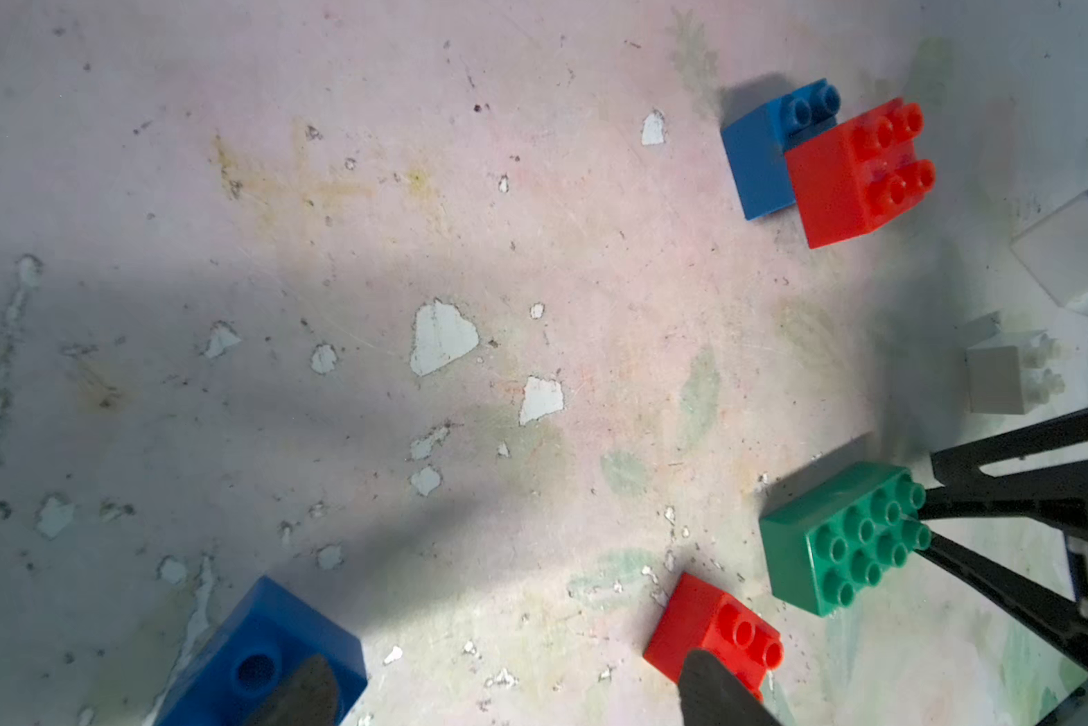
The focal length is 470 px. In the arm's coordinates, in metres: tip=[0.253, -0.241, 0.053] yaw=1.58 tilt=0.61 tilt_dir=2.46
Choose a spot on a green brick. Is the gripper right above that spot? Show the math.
Green brick: pixel (846, 532)
Going straight down, the gripper lands at: (448, 583)
Error right in the picture ≈ 0.140 m
Error up in the picture ≈ 0.002 m
Picture right, in the arm's axes = (cos(yaw), sin(yaw)) = (cos(1.58), sin(1.58)) = (-0.009, 1.000)
Picture up, in the arm's axes = (-sin(yaw), cos(yaw)) = (-1.000, -0.009)
Move = error right · picture right + error up · picture up = 0.140 · (-0.009, 1.000) + 0.002 · (-1.000, -0.009) = (-0.003, 0.140) m
Target = tip + move = (0.253, -0.241) + (-0.003, 0.140) = (0.250, -0.101) m
Distance to move = √((-0.003)² + 0.140²) = 0.140 m
Lined up (within 0.02 m)? 0.140 ≥ 0.02, so no
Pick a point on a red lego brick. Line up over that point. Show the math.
Red lego brick: pixel (860, 175)
Going straight down, the gripper lands at: (448, 583)
Error right in the picture ≈ 0.114 m
Error up in the picture ≈ 0.109 m
Picture right, in the arm's axes = (cos(yaw), sin(yaw)) = (cos(1.58), sin(1.58)) = (-0.009, 1.000)
Picture up, in the arm's axes = (-sin(yaw), cos(yaw)) = (-1.000, -0.009)
Move = error right · picture right + error up · picture up = 0.114 · (-0.009, 1.000) + 0.109 · (-1.000, -0.009) = (-0.110, 0.113) m
Target = tip + move = (0.253, -0.241) + (-0.110, 0.113) = (0.143, -0.128) m
Distance to move = √((-0.110)² + 0.113²) = 0.158 m
Lined up before moving (within 0.02 m)? 0.158 ≥ 0.02, so no
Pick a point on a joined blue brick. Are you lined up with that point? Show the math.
Joined blue brick: pixel (795, 116)
Going straight down, the gripper lands at: (448, 583)
Error right in the picture ≈ 0.110 m
Error up in the picture ≈ 0.133 m
Picture right, in the arm's axes = (cos(yaw), sin(yaw)) = (cos(1.58), sin(1.58)) = (-0.009, 1.000)
Picture up, in the arm's axes = (-sin(yaw), cos(yaw)) = (-1.000, -0.009)
Move = error right · picture right + error up · picture up = 0.110 · (-0.009, 1.000) + 0.133 · (-1.000, -0.009) = (-0.134, 0.109) m
Target = tip + move = (0.253, -0.241) + (-0.134, 0.109) = (0.119, -0.132) m
Distance to move = √((-0.134)² + 0.109²) = 0.173 m
Lined up (within 0.02 m)? 0.173 ≥ 0.02, so no
